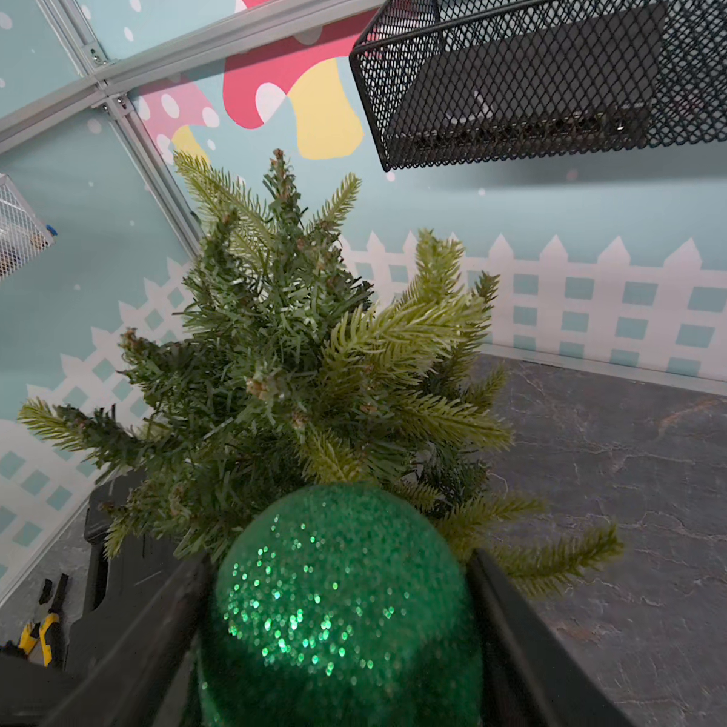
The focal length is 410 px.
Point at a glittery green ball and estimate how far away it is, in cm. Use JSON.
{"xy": [338, 632], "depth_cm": 6.8}
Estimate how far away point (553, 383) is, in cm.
52.6
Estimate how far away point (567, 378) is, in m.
0.53
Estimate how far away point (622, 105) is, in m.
0.22
